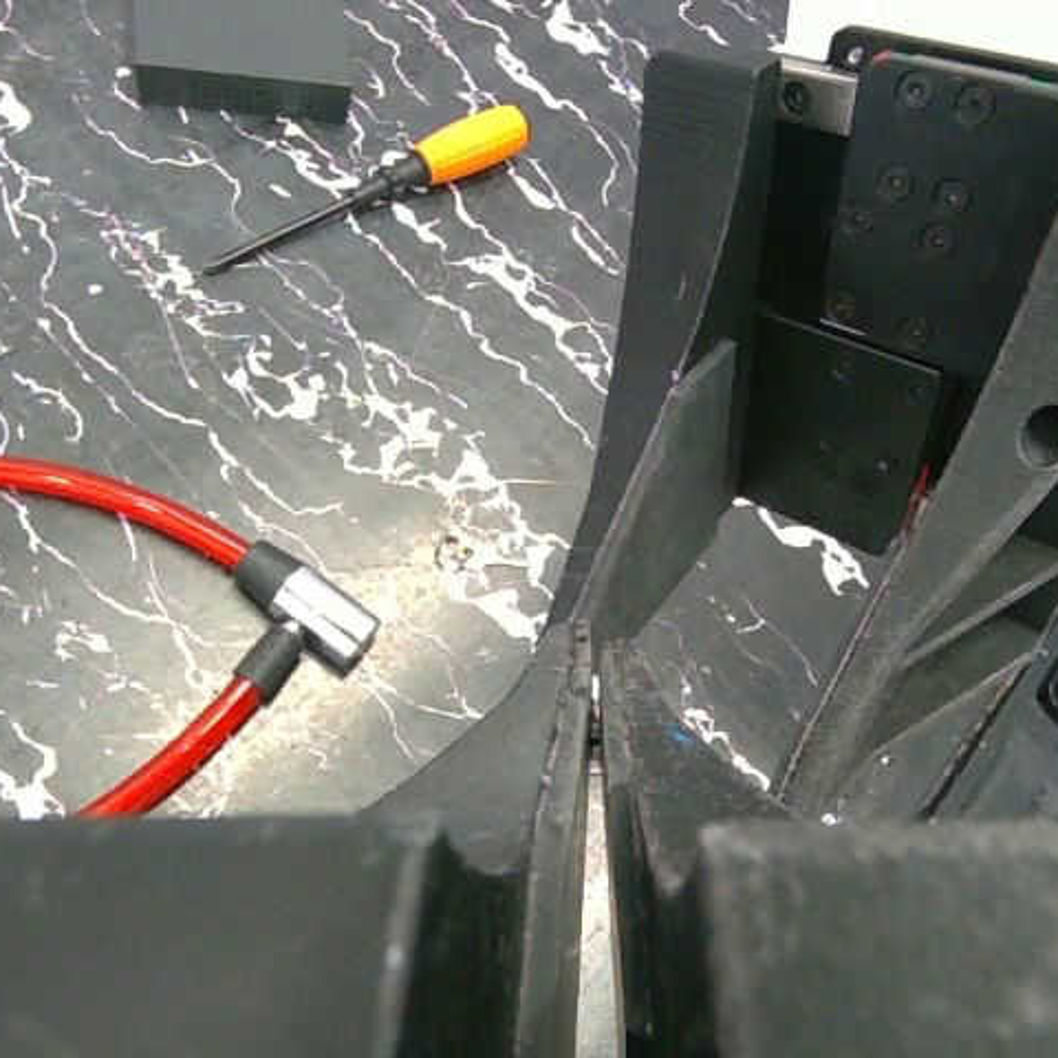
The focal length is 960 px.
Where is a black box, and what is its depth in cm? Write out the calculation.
Position in the image: (245, 56)
Edges: (135, 61), (351, 61)
Size in pixels = 351 - 135 = 216 px
True size: about 10.0 cm
Depth = focal length * true size / size in pixels = 960 * 10.0 / 216 = 44.4 cm
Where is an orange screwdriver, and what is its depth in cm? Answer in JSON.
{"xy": [479, 142], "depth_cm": 49.3}
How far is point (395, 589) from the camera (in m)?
0.421
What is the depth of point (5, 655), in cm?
36.1
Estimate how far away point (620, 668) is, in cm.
12.6
